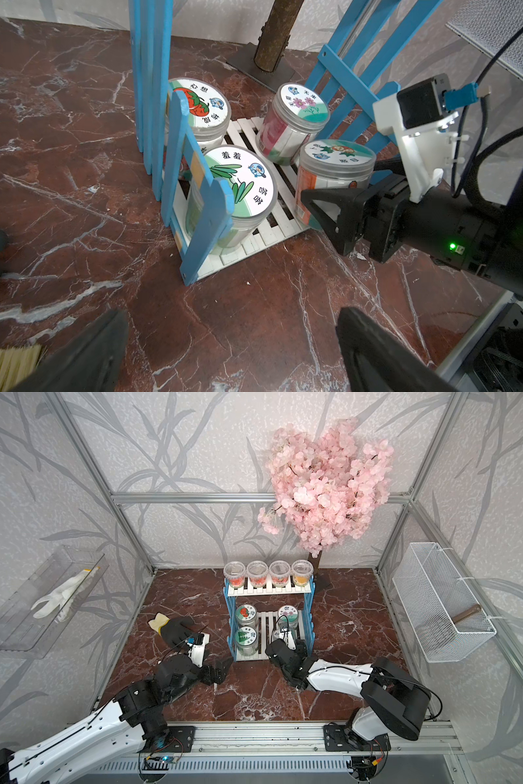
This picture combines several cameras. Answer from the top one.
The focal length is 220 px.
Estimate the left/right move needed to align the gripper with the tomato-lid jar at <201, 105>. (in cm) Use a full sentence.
The arm's lateral step to align the jaws with the tomato-lid jar at <201, 105> is 3 cm left.
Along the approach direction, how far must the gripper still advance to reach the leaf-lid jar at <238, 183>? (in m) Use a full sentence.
To be level with the leaf-lid jar at <238, 183>, the gripper must still advance 0.13 m.
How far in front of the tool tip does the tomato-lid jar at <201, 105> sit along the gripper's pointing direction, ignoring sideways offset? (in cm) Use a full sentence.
The remaining forward travel before the fingers are even with the tomato-lid jar at <201, 105> is 20 cm.
